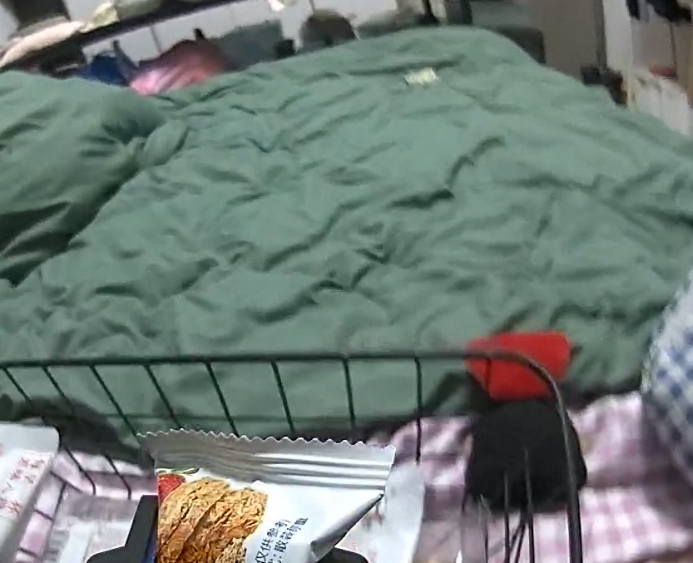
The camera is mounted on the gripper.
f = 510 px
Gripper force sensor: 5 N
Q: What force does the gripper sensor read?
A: The gripper force sensor reads 5 N.
Q: Camera distance of the spot at pixel column 621, row 254? I need it in cm.
A: 41.1 centimeters
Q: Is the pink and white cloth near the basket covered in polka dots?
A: No, the pink and white cloth has a checked pattern, not polka dots.
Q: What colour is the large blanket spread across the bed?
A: The large blanket is green.
Q: Distance of the spot at pixel column 3, row 229 from the lens? I need it in cm.
A: 57.5 centimeters
Q: Tell me if the red tag seen at column 515, row 362 is beyond 20 centimeters from the camera. Reply YES or NO.
A: YES
Q: Distance of the spot at pixel column 193, row 220 from camera < 40 centimeters? Reply YES or NO.
A: NO
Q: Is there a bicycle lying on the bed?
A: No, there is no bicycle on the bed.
